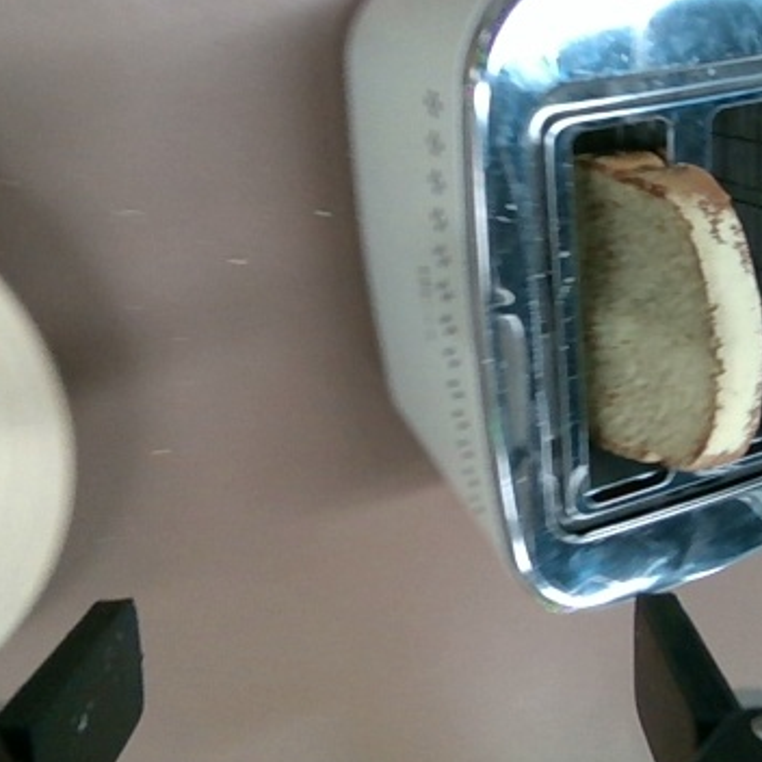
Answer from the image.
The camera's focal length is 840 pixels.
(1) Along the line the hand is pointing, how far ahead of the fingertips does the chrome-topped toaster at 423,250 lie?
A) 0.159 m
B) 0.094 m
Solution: A
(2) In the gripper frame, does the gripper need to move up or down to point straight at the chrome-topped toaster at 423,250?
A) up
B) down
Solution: A
